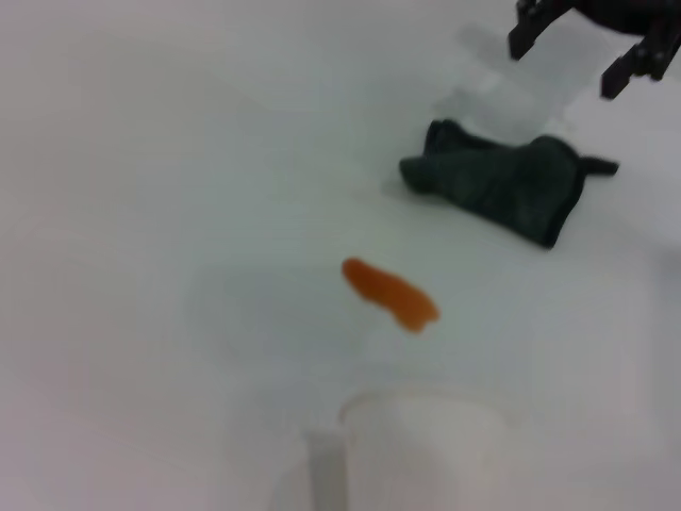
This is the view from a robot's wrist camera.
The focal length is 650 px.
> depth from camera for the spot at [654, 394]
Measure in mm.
365 mm or so.
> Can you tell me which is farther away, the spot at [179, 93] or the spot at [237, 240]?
the spot at [179, 93]
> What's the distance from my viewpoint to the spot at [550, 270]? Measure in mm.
Around 411 mm.
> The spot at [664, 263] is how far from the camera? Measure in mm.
It's about 441 mm away.
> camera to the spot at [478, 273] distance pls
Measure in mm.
Looks like 395 mm.
